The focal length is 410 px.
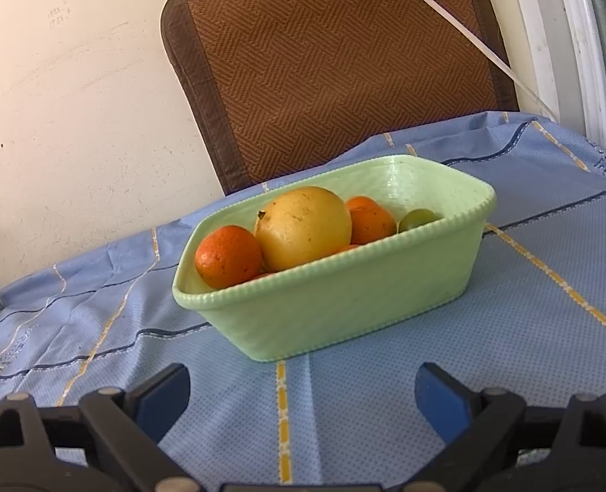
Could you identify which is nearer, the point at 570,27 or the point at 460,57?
the point at 570,27

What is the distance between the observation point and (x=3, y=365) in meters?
0.309

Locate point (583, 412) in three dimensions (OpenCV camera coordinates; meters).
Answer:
(0.061, 0.035, 0.070)

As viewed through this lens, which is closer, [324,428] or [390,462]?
[390,462]

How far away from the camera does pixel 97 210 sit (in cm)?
50.9

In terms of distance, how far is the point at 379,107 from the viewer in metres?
0.464

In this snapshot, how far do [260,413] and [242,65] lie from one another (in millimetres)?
381

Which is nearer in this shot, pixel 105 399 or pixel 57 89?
pixel 105 399

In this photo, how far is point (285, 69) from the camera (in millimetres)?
441

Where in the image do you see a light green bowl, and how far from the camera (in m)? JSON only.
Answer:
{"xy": [366, 298], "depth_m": 0.196}

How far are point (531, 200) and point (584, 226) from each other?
6.5 cm

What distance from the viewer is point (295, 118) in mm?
462

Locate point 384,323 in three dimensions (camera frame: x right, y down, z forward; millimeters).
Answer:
(42, 40, 211)

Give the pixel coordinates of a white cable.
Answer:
(449,17)

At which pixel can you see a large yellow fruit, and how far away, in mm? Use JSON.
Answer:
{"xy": [303, 228], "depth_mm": 237}

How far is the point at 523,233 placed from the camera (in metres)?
0.256

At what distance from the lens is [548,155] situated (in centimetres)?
36.9

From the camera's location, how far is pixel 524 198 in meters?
0.303

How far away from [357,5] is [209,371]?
1.342ft

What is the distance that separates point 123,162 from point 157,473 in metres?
0.497
